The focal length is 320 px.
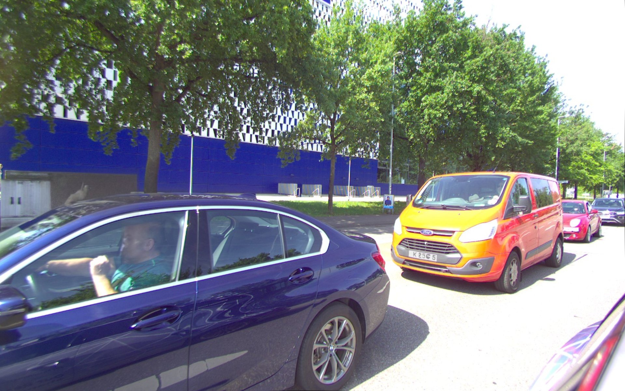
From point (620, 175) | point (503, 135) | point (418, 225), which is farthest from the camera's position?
point (620, 175)

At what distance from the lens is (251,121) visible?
15.7m

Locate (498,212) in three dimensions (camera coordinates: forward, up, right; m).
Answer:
(5.00, -0.30, 2.95)

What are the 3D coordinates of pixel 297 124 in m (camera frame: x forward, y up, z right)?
(20.06, 4.00, -0.70)

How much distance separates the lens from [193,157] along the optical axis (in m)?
27.6

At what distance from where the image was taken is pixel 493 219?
4.89 m

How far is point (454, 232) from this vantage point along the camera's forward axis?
4.92m

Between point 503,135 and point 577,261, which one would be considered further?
point 503,135

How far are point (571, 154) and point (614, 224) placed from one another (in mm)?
34717

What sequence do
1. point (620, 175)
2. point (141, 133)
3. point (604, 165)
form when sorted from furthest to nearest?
point (620, 175) > point (604, 165) > point (141, 133)

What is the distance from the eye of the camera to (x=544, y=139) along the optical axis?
28.6 m

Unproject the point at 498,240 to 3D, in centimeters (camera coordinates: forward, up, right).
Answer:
(479, -70, 282)

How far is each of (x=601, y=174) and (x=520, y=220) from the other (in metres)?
62.3

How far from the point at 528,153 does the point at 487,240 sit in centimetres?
3238

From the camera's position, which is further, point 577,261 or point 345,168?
point 345,168

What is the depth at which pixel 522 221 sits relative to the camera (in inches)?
208

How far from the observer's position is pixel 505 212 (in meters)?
5.06

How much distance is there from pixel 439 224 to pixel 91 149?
25200 mm

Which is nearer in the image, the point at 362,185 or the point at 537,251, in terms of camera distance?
the point at 537,251

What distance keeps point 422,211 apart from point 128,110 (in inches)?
499

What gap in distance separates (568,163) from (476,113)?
112 ft

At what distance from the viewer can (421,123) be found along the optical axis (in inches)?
865

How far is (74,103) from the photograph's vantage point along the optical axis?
1421cm
